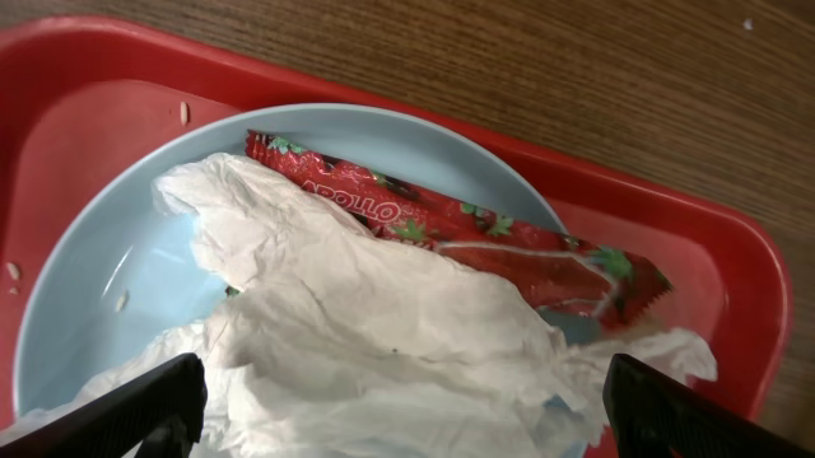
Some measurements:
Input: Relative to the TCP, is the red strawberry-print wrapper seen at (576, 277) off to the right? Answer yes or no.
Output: yes
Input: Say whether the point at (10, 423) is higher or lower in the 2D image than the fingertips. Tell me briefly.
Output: The point at (10, 423) is lower in the 2D image.
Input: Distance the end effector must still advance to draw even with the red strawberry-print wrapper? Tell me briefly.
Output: It's 1.8 in.
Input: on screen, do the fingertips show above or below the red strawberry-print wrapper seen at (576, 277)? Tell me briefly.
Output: In the image, the fingertips are below the red strawberry-print wrapper seen at (576, 277).
